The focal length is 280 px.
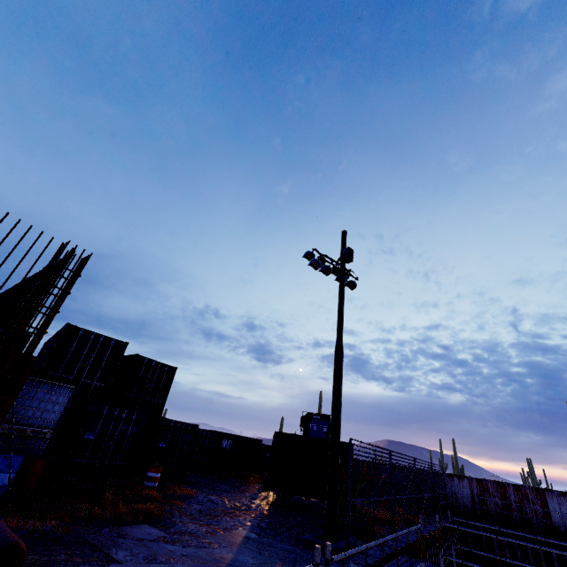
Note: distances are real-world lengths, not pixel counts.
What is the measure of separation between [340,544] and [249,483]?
1159cm

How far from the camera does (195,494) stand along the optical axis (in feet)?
37.1

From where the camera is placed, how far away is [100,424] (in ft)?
36.0

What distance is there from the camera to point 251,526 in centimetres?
830

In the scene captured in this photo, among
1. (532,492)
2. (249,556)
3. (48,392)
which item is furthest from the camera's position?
(532,492)

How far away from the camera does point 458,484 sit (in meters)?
19.8

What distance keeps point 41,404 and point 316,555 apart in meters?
9.41

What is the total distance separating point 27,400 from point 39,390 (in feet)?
1.06

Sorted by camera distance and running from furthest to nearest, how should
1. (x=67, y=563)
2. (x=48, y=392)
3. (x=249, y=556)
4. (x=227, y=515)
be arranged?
(x=227, y=515) → (x=48, y=392) → (x=249, y=556) → (x=67, y=563)

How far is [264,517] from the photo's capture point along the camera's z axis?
958 centimetres

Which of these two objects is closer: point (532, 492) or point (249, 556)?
point (249, 556)

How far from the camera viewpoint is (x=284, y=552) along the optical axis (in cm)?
663

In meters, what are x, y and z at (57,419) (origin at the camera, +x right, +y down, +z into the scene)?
(-6.76, 4.06, 8.47)

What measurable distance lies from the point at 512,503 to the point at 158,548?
20.7 metres

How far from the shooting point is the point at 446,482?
2014 cm

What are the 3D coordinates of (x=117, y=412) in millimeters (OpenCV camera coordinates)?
(-6752, 5240, 11523)

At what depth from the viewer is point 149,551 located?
5.47 m

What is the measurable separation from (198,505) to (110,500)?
3790mm

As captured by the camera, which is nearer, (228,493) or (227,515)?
(227,515)

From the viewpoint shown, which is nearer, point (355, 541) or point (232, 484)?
point (355, 541)

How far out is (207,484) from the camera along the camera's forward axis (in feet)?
48.6

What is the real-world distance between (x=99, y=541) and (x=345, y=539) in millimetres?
6390

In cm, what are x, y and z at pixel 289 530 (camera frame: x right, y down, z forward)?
(17, 742, 853)
